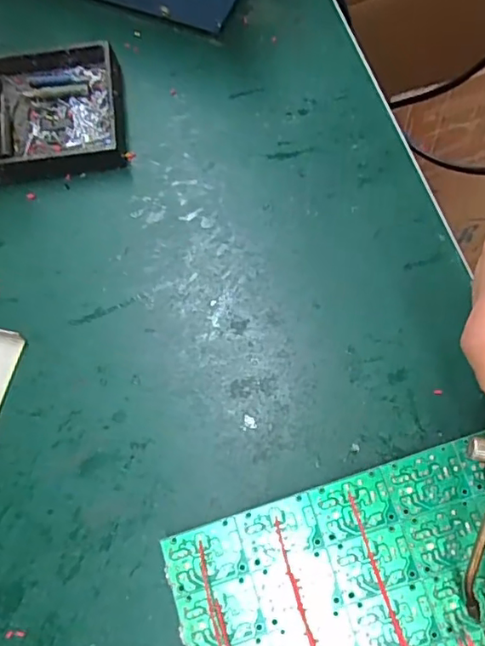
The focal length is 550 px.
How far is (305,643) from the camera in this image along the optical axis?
223 mm

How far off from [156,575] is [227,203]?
0.201m

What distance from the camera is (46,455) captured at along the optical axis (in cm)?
28.5

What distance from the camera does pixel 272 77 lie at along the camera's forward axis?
0.356 meters

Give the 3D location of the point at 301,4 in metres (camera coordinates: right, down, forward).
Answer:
(0.040, -0.196, 0.370)

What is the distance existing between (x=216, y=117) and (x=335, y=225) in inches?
4.02

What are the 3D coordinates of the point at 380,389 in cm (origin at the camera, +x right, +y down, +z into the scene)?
(7.1, 3.5, 27.2)

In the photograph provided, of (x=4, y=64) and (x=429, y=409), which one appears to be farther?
(x=4, y=64)

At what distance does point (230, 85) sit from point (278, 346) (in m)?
0.172

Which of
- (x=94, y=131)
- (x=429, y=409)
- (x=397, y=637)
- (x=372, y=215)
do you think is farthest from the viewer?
(x=94, y=131)

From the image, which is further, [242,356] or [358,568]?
[242,356]

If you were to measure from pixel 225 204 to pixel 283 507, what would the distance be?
17.2 cm

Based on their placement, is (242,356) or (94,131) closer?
(242,356)

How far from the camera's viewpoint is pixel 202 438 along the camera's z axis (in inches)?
10.87

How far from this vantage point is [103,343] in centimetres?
30.3

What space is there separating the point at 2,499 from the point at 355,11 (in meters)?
0.825

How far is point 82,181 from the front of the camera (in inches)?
13.55

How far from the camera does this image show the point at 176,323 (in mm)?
301

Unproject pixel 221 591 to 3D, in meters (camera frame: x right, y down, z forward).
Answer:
(-0.009, 0.120, 0.235)

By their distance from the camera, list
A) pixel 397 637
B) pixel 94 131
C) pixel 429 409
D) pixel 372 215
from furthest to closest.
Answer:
pixel 94 131 → pixel 372 215 → pixel 429 409 → pixel 397 637

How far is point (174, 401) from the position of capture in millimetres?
286

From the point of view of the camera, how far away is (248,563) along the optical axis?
0.238 metres

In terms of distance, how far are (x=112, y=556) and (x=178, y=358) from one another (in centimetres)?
10.2
